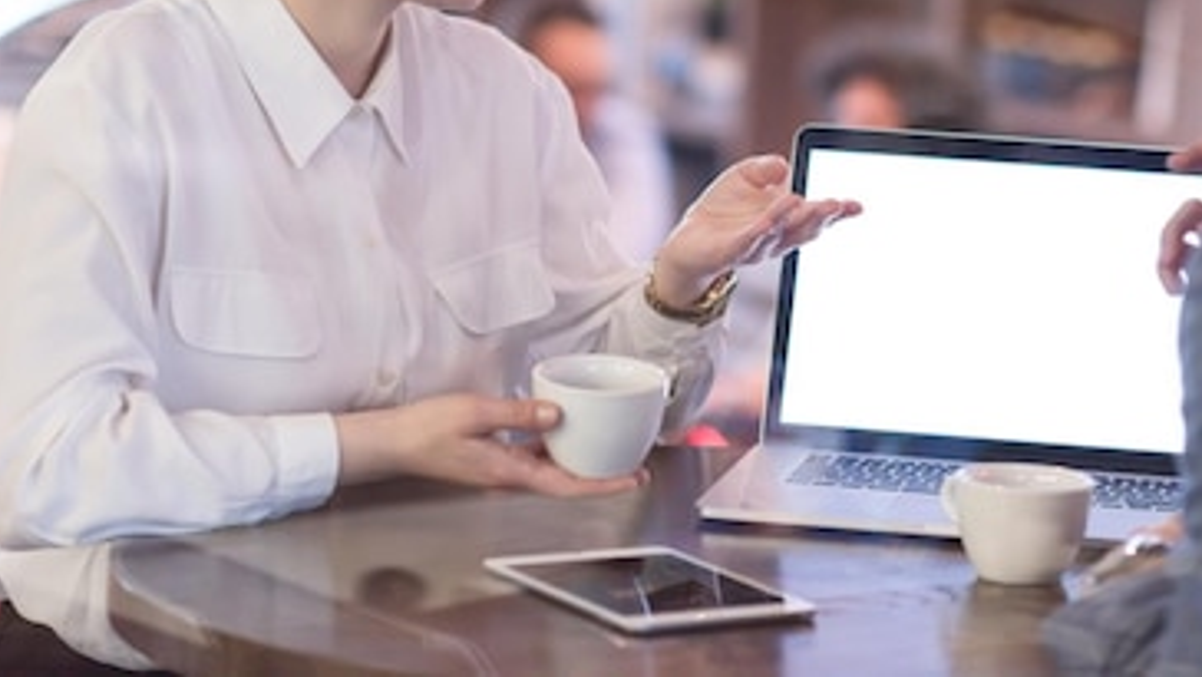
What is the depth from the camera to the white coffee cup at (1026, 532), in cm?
166.8
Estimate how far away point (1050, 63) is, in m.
4.973
